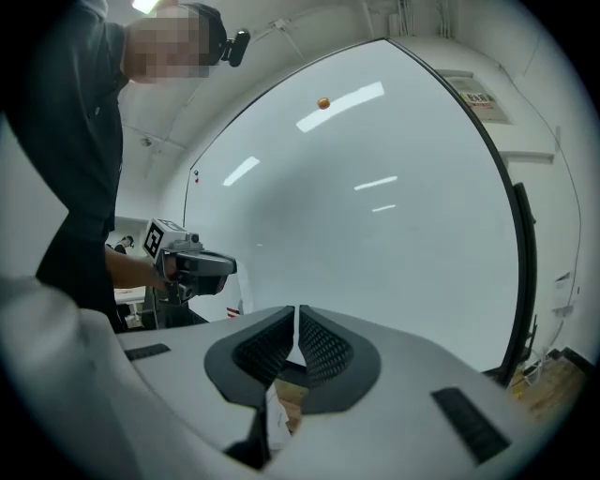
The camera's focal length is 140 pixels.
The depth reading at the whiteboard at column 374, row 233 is 21.2 cm.
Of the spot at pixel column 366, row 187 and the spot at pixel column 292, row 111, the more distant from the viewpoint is the spot at pixel column 292, row 111.
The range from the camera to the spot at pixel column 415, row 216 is 18.0 cm.
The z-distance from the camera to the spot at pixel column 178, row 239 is 21.9 cm.
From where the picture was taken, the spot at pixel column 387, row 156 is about 20.1 cm away.
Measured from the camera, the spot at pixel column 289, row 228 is 29.8 cm away.
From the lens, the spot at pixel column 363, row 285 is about 21.7 cm away.
